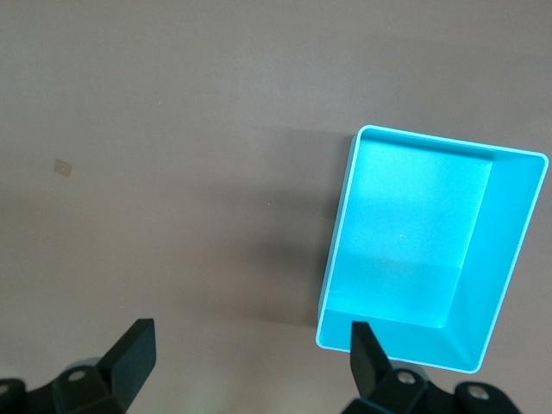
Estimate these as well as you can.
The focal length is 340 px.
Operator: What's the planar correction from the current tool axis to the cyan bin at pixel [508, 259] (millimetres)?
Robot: 325 mm right, 42 mm down.
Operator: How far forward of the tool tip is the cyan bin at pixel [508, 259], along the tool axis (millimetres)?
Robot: 277 mm.
